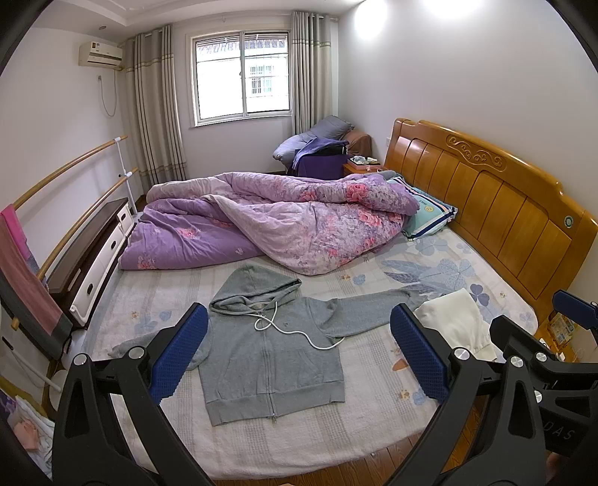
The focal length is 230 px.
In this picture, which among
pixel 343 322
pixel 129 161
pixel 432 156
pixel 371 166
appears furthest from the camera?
pixel 129 161

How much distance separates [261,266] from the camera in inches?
40.35

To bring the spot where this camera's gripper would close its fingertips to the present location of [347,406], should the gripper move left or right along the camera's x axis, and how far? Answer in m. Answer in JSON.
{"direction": "right", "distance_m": 0.141}

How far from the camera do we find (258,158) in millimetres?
3200

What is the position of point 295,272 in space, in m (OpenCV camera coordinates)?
(-0.019, 0.142, 1.022)

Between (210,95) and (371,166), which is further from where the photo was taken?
(210,95)

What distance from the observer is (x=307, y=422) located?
0.50m

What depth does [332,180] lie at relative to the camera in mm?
2375

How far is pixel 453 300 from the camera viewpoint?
0.63 meters

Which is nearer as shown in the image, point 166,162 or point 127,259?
point 127,259

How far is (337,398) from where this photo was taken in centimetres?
55.6

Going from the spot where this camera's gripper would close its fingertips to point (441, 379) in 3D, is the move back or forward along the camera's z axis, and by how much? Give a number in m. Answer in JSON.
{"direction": "back", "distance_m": 0.066}

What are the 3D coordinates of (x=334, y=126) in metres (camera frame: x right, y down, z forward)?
(0.433, -1.413, 2.585)

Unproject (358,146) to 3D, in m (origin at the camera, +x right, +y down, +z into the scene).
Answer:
(0.674, -1.071, 2.404)

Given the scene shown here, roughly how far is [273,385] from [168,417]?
0.36m

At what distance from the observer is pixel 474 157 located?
1.01 m

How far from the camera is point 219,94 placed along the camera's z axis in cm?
268.7

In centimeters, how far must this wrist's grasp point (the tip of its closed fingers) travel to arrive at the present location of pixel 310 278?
87.4

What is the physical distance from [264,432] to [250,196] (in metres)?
1.33

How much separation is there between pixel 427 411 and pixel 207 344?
0.77 metres

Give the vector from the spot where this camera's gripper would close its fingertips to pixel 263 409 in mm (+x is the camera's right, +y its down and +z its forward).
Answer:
(-102, 449, 395)

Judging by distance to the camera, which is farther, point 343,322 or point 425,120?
point 425,120

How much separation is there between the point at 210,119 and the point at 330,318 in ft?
10.61

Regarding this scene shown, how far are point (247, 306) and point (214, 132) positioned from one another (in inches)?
113.70

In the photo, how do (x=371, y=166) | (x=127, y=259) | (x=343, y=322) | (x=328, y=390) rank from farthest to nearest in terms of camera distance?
(x=371, y=166) → (x=127, y=259) → (x=343, y=322) → (x=328, y=390)

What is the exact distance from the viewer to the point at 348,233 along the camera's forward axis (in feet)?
3.42

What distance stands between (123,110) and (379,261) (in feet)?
11.93
